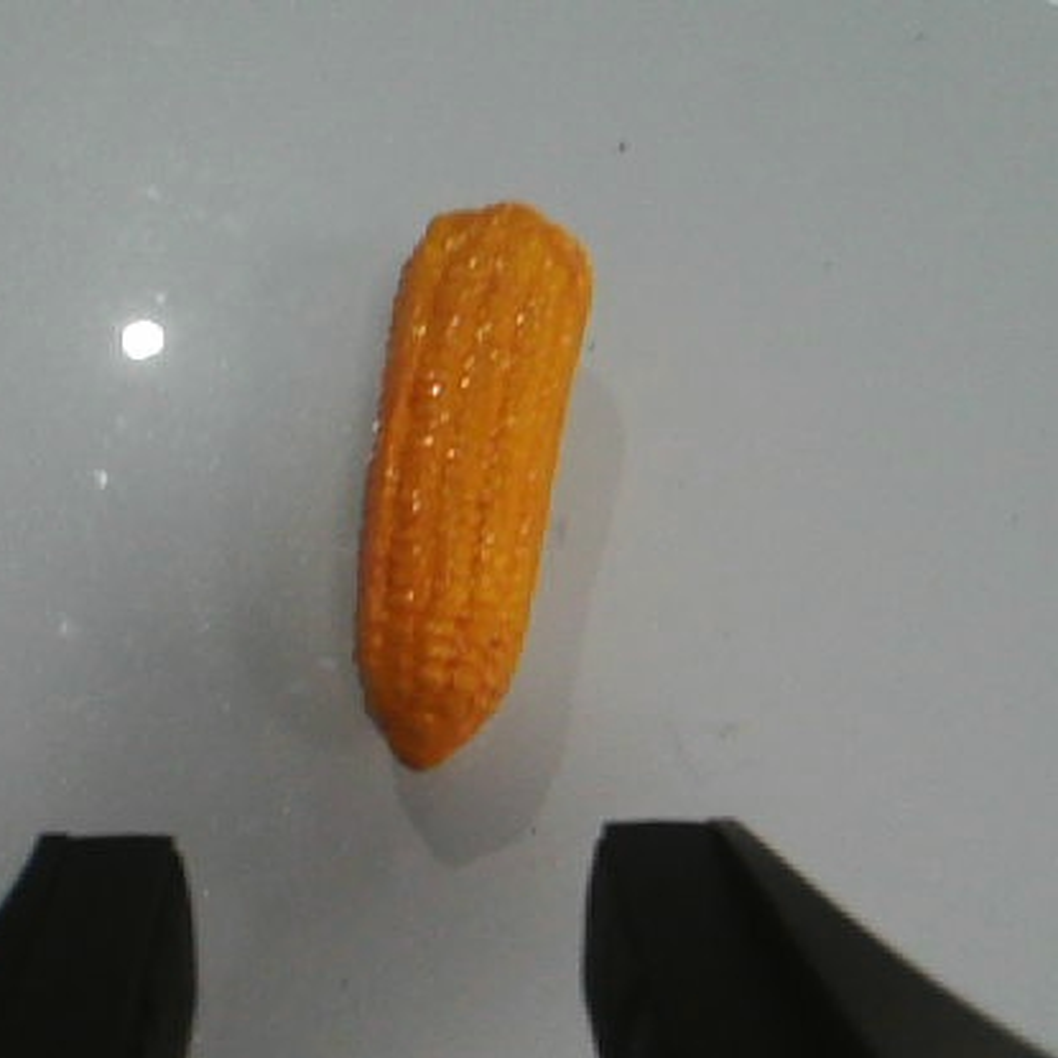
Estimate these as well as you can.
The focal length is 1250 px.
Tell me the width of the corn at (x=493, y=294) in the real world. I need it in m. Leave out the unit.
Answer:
0.040
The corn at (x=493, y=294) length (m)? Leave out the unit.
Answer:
0.132
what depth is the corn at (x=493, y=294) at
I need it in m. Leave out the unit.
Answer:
0.284
